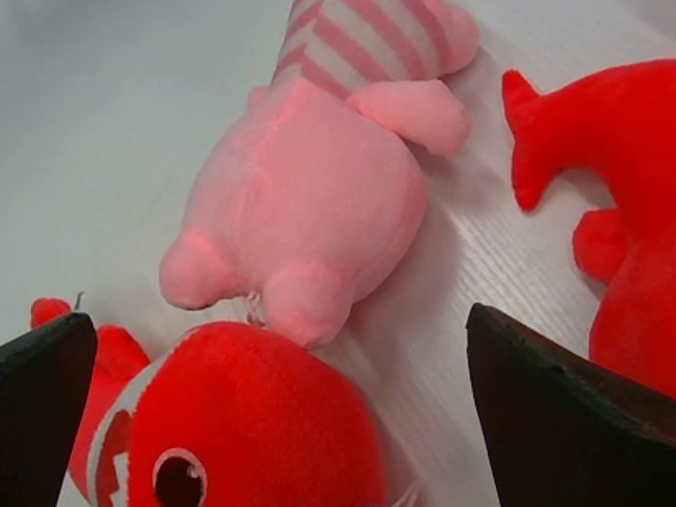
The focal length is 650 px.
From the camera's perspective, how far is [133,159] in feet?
1.37

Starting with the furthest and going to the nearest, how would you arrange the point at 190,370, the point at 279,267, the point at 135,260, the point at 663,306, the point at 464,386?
the point at 135,260 → the point at 464,386 → the point at 279,267 → the point at 190,370 → the point at 663,306

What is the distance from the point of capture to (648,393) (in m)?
0.10

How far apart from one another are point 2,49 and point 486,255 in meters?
0.45

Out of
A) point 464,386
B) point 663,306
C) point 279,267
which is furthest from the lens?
point 464,386

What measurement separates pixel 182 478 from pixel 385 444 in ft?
0.35

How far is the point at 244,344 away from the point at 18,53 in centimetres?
41.2

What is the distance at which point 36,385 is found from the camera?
114 millimetres

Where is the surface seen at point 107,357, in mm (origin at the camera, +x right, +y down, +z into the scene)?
(-108, 48, 297)

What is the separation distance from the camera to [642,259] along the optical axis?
21.5 cm

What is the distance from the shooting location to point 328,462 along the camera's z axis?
22.2 cm

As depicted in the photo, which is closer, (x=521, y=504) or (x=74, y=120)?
(x=521, y=504)

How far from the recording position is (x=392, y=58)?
0.30 m

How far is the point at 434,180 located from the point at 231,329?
13.9cm

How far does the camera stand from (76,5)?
505 mm

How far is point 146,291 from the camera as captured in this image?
0.38 m

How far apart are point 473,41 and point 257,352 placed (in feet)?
0.64

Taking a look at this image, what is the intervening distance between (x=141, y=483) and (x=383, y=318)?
13.7 centimetres

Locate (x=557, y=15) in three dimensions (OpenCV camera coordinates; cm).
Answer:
(11.3, -12.3, 33.7)

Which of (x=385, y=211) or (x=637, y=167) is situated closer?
(x=637, y=167)

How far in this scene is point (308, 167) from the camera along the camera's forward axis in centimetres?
27.3

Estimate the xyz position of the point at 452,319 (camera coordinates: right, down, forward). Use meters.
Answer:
(0.052, 0.030, 0.302)

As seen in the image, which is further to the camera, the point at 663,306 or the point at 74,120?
the point at 74,120
